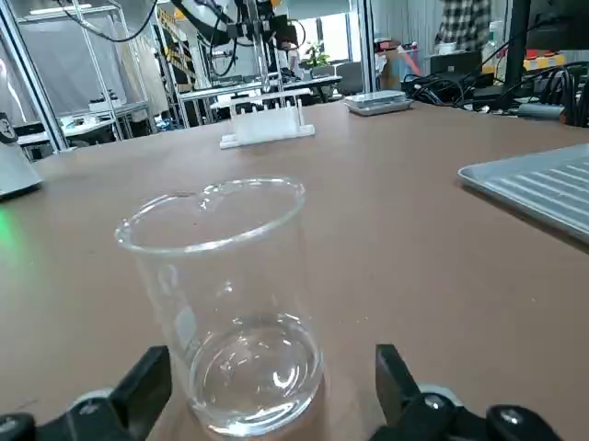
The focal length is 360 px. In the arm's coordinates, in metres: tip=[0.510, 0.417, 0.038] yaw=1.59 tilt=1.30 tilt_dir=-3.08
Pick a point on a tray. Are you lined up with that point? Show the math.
Tray: pixel (545, 186)
Where the gripper would land if it went straight down: (287, 399)
Offset right in the image ≈ 0.254 m
Offset up in the image ≈ 0.216 m
Image right, in the arm's axes = (cos(yaw), sin(yaw)) = (cos(1.59), sin(1.59)) = (-0.019, 1.000)
Image up, in the arm's axes = (-sin(yaw), cos(yaw)) = (-1.000, -0.019)
Move = offset right · image right + offset up · image up = 0.254 · (-0.019, 1.000) + 0.216 · (-1.000, -0.019) = (-0.221, 0.250) m
Target = tip + move = (0.510, 0.417) + (-0.221, 0.250) = (0.289, 0.667) m
Length of the move = √((-0.221)² + 0.250²) = 0.334 m
Lined up (within 0.02 m)? 0.334 ≥ 0.02, so no
